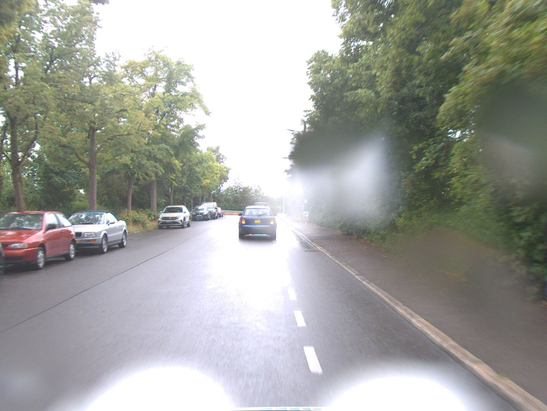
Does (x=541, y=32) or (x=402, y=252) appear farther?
(x=402, y=252)

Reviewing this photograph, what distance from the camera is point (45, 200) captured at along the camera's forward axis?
107 ft

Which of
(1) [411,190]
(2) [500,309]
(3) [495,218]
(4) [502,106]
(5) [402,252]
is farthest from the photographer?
(5) [402,252]

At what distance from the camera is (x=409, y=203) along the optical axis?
57.7 feet

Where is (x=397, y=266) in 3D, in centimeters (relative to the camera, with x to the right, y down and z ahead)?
(294, 138, 1306)

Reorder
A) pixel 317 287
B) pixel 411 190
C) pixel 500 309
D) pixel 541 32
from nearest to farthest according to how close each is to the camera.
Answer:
pixel 541 32 < pixel 500 309 < pixel 317 287 < pixel 411 190

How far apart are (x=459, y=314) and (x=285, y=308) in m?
2.51

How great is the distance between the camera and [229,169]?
73388 millimetres

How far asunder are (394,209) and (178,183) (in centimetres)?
3769

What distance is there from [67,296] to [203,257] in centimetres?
728

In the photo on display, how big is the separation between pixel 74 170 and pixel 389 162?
24.0 metres

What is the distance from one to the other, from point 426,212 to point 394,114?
2.62m

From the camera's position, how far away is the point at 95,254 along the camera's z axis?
721 inches

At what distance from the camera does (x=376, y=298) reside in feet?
30.7

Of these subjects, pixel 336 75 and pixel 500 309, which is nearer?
pixel 500 309

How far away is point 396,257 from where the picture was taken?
1514 cm

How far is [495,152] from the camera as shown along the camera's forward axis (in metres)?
8.23

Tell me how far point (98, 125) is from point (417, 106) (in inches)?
618

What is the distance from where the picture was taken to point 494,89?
21.7 ft

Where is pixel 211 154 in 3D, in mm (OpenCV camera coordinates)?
(-8115, -6394, 72641)

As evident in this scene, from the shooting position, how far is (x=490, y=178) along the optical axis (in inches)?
329

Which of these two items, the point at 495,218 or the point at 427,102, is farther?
the point at 427,102

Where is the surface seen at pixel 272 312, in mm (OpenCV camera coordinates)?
(-17, 1480, 8045)
